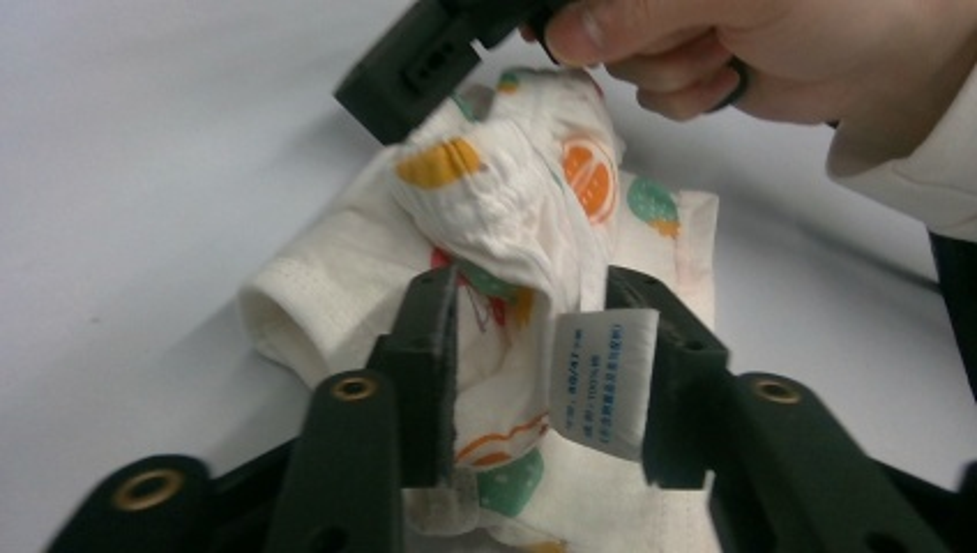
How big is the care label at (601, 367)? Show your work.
True size ≈ 2.3 cm
Edges: (592, 447), (609, 310)
Size in pixels = sqrt((609 - 592)^2 + (447 - 310)^2) = 138 px
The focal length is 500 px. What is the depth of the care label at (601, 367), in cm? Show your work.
Distance from the camera = focal length * true size / size in pixels = 500 * 2.3 / 138 = 8.3 cm
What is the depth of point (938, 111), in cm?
17.8
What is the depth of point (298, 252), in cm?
11.1
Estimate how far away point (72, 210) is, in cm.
12.7
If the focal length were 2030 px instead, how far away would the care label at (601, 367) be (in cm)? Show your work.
Distance from the camera = focal length * true size / size in pixels = 2030 * 2.3 / 138 = 33.8 cm
